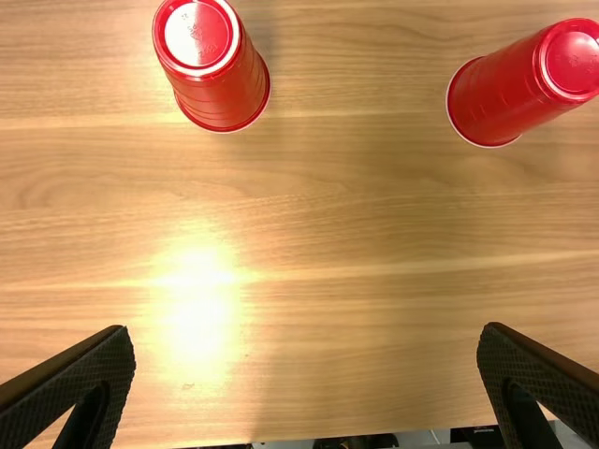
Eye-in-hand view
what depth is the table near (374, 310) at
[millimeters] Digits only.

389

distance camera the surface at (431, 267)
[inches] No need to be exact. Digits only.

15

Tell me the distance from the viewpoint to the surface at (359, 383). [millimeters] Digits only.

392

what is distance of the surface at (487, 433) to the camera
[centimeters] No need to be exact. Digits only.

43

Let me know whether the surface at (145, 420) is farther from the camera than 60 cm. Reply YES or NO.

NO

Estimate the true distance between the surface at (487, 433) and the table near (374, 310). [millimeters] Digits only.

218

